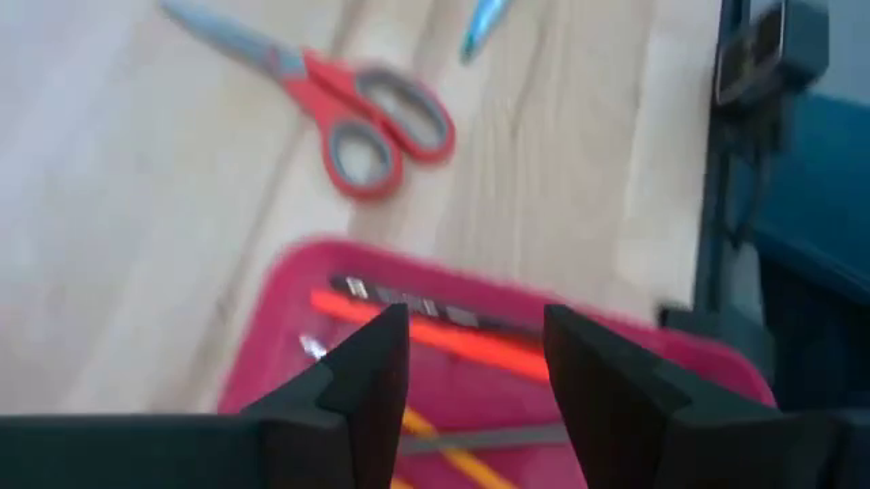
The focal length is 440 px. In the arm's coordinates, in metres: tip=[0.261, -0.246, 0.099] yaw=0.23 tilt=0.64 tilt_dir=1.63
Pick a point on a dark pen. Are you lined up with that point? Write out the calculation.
Dark pen: pixel (422, 306)
Going straight down, the gripper lands at: (439, 347)
Offset right in the picture ≈ -0.006 m
Offset up in the picture ≈ 0.021 m
Picture right, in the arm's axes = (cos(yaw), sin(yaw)) = (cos(0.23), sin(0.23)) = (0.974, 0.228)
Picture up, in the arm's axes = (-sin(yaw), cos(yaw)) = (-0.228, 0.974)
Move = offset right × picture right + offset up × picture up = -0.006 × (0.974, 0.228) + 0.021 × (-0.228, 0.974) = (-0.011, 0.019) m
Target = tip + move = (0.261, -0.246) + (-0.011, 0.019) = (0.250, -0.227) m
Length of the move = √((-0.011)² + 0.019²) = 0.022 m
Lined up (within 0.02 m)? 0.022 ≥ 0.02, so no
